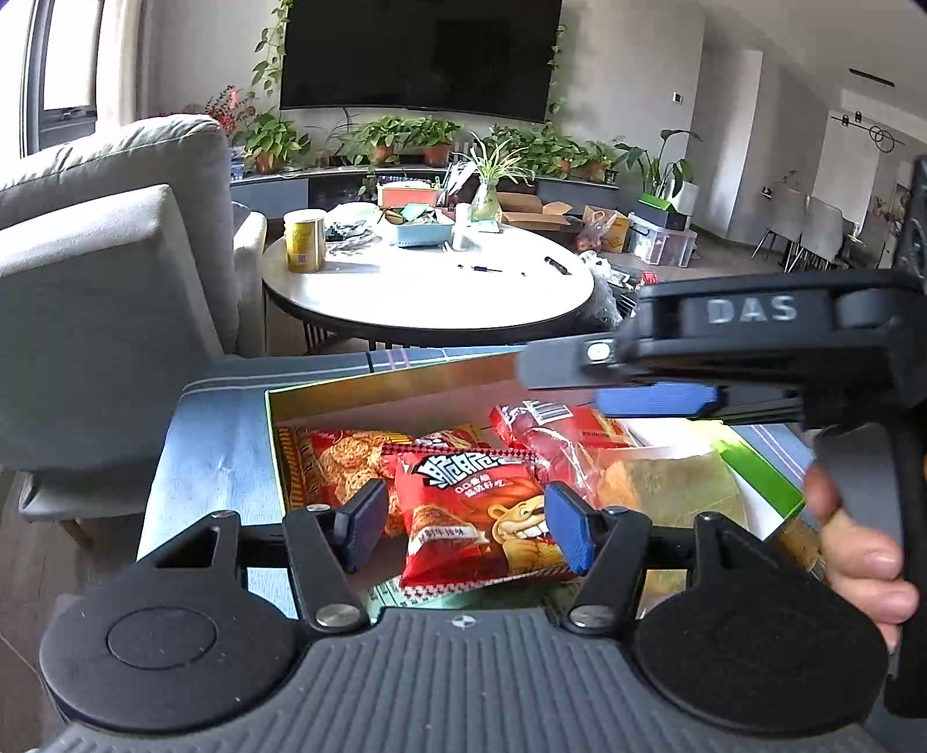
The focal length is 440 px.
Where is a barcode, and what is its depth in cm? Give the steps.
Location: (545, 411)
Opposite edges: (530, 412), (571, 417)
Apparent size = √((571 - 530)² + (417 - 412)²) = 41 px
Physical size ≈ 2.6 cm
Depth = focal length · physical size / apparent size = 440 · 2.6 / 41 = 27.9 cm
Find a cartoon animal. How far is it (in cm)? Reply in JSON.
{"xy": [519, 526], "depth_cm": 17.8}
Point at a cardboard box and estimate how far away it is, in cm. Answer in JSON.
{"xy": [522, 210], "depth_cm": 223.4}
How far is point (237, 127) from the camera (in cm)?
165.2
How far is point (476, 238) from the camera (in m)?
1.063
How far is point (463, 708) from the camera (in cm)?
4.2
